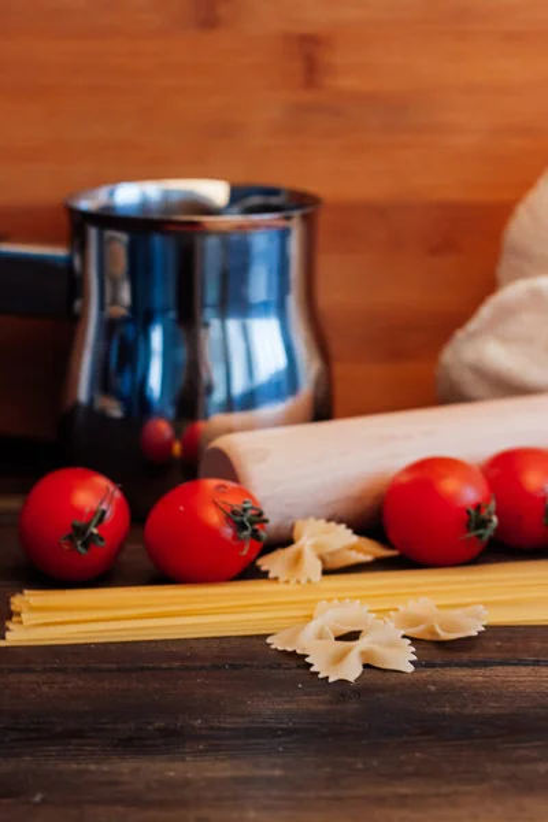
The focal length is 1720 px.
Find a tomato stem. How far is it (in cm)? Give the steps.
Pixel: (89, 526)
Edge pixels: (71, 550), (114, 488)
Size in pixels = sqrt((114 - 71)**2 + (550 - 488)**2) = 75 px
True size ~ 2.4 cm
Distance = focal length * true size / size in pixels = 1720 * 2.4 / 75 = 55.0 cm
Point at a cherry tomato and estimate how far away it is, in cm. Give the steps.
Pixel: (204, 530)
Edge pixels: (145, 547), (263, 515)
Size in pixels = sqrt((263 - 145)**2 + (547 - 515)**2) = 122 px
True size ~ 4.0 cm
Distance = focal length * true size / size in pixels = 1720 * 4.0 / 122 = 56.4 cm
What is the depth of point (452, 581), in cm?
56.6
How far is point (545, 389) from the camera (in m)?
0.662
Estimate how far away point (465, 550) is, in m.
0.578
